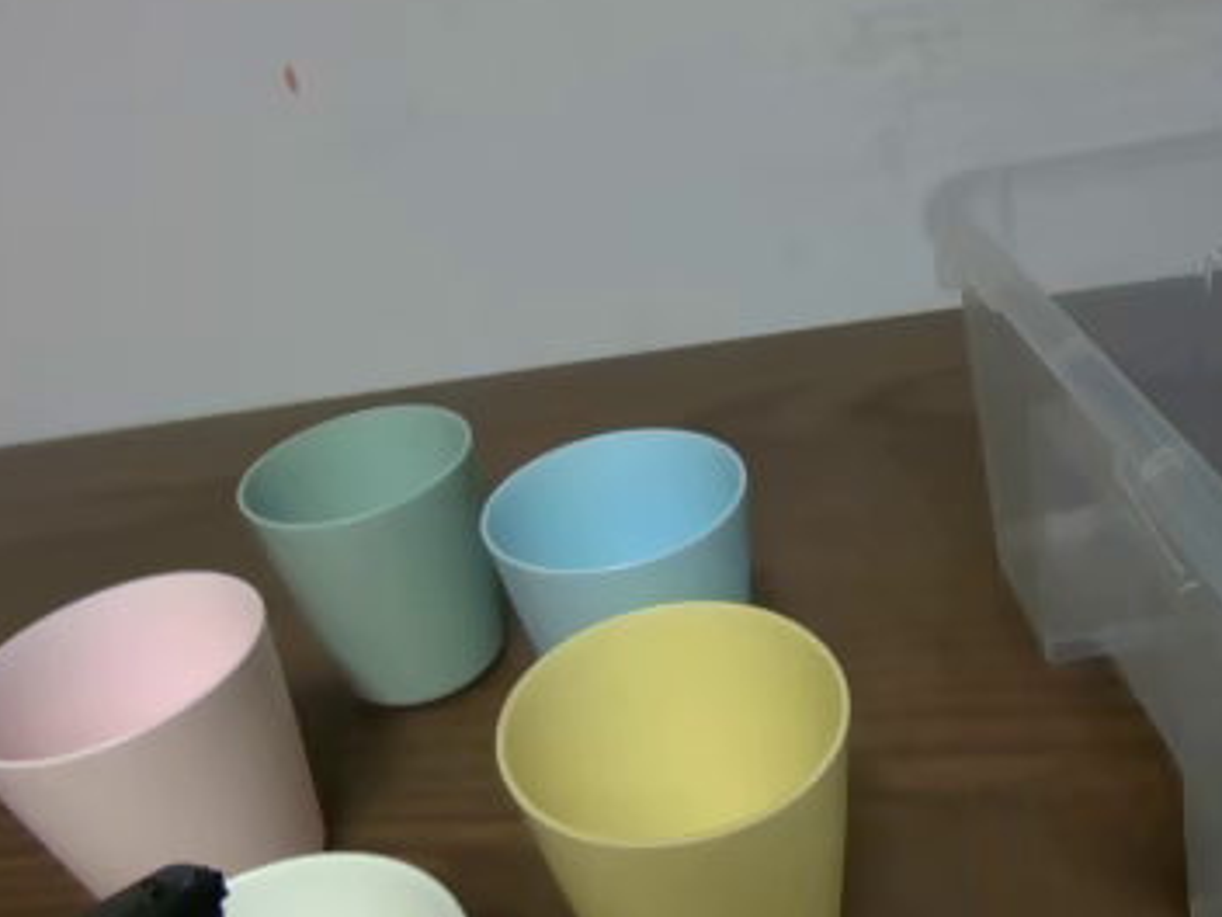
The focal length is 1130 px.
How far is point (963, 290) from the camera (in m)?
0.312
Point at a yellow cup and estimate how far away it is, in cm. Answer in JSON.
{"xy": [675, 724], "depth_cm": 28.5}
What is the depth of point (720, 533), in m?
0.312
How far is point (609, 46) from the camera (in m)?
0.521
